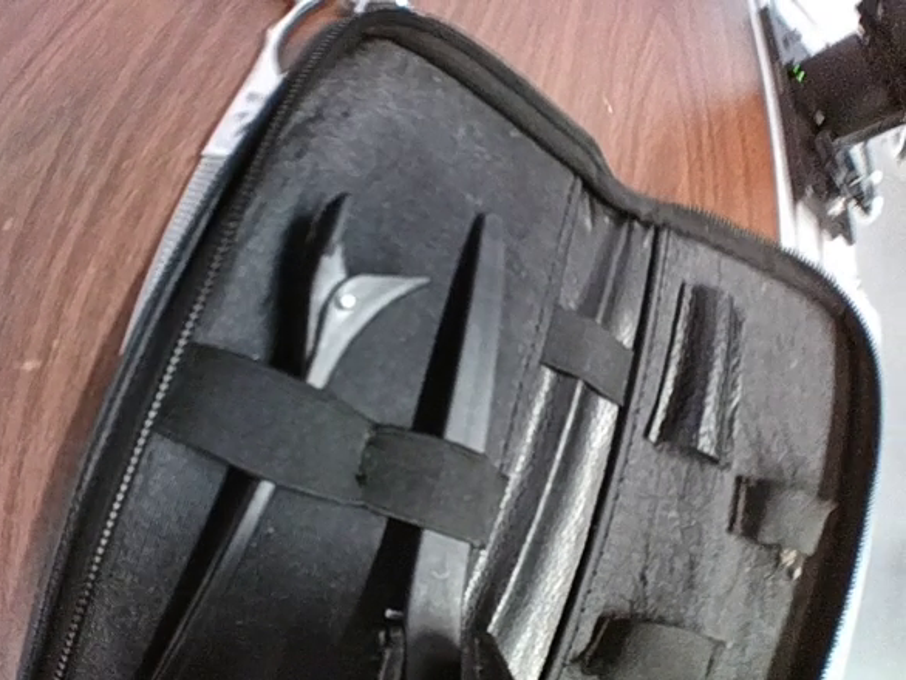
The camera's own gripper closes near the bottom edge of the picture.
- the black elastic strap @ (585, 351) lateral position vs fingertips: 4.1 cm right
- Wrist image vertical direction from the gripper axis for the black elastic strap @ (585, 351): up
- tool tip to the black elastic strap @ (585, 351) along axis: 6.4 cm
